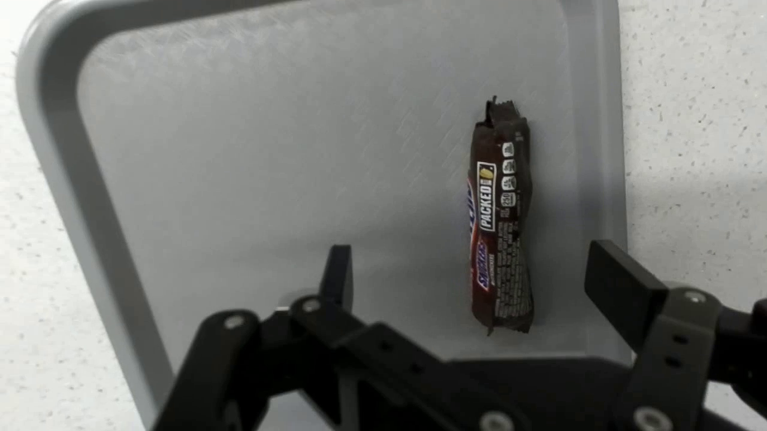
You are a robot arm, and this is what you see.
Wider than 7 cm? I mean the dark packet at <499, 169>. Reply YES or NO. NO
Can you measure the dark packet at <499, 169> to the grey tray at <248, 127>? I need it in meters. The real-world distance between the dark packet at <499, 169> and the grey tray at <248, 127> is approximately 0.137 m.
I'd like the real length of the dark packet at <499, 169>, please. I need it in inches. The real-world length of the dark packet at <499, 169> comes to approximately 4.9 in.
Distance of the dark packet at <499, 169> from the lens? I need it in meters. In camera coordinates, the dark packet at <499, 169> has a depth of 0.221 m.
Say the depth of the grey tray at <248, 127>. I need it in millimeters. The range from the camera to the grey tray at <248, 127> is 241 mm.
